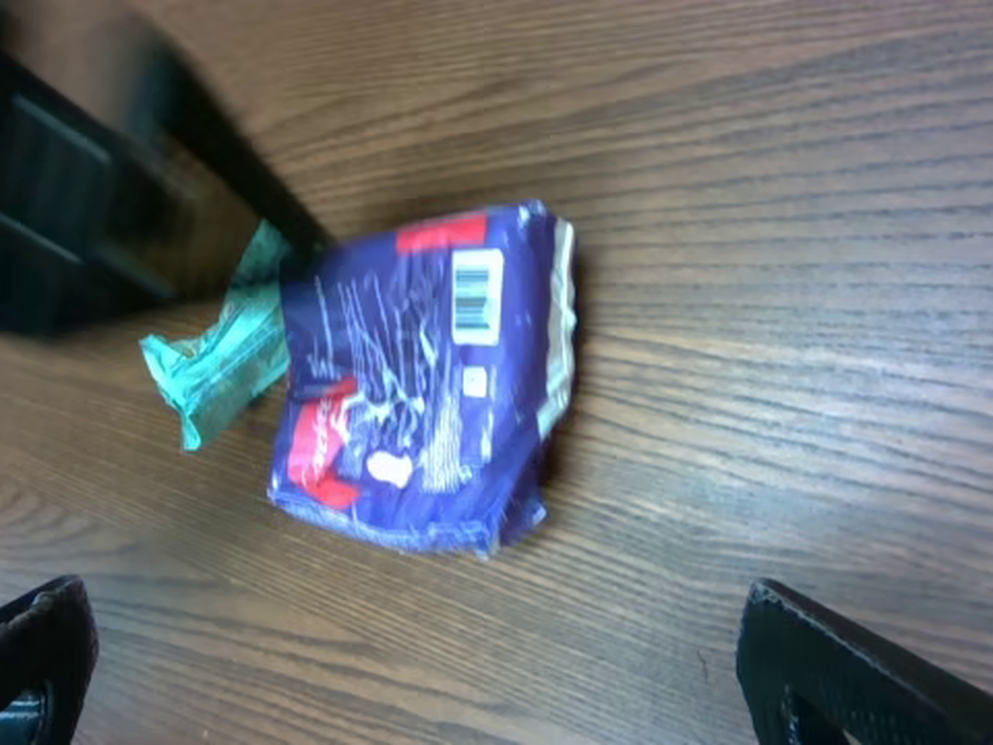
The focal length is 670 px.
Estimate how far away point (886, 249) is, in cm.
23.8
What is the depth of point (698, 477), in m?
0.258
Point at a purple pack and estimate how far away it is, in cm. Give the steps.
Position in the image: (429, 313)
Opposite edges: (413, 550), (434, 221)
Span in the image = √((434 - 413)² + (550 - 221)²) = 330 px
True span ≈ 12.7 cm
Depth = focal length · true span / span in the image = 670 · 12.7 / 330 = 25.8 cm
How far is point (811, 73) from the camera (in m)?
0.260
